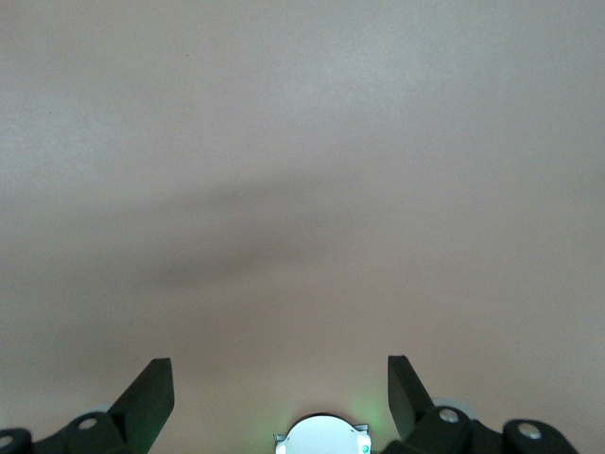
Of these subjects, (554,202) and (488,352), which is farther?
(488,352)

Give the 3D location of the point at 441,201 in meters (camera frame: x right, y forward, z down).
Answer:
(0.219, 0.585, -0.043)

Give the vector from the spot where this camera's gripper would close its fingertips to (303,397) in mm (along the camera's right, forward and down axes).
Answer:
(9, 538, 266)

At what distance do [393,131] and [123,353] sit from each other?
621 millimetres

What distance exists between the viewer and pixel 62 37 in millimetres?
524

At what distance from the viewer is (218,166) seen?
0.575 metres

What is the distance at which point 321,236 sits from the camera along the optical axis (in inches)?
23.87

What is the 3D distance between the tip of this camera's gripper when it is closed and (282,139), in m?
0.444

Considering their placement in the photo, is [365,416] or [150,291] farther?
[365,416]

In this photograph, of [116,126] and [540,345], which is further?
[540,345]

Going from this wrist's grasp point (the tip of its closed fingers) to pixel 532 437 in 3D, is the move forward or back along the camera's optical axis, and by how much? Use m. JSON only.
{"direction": "back", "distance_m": 0.073}

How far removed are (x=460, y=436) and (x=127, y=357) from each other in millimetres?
722

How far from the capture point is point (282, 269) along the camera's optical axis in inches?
24.57

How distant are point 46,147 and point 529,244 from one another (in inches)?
31.32

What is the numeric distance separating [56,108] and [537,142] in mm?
736

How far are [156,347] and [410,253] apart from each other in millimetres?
491

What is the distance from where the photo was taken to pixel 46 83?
54.2cm

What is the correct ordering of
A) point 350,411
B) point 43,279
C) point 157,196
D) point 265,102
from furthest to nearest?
point 350,411 → point 43,279 → point 157,196 → point 265,102

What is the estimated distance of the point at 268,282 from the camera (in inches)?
24.86

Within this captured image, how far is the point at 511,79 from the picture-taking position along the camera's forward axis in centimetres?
52.9

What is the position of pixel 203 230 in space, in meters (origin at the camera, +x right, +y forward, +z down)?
(-0.168, 0.607, 0.003)

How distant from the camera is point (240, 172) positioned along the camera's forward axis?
0.578 metres

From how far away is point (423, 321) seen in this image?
0.647 metres

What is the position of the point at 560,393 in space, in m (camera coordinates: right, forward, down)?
(0.485, 0.688, 0.314)

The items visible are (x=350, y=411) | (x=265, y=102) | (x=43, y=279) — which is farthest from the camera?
(x=350, y=411)

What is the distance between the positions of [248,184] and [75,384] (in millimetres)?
529

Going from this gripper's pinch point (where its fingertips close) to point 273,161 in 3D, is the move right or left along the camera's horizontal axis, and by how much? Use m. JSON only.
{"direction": "left", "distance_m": 0.038}
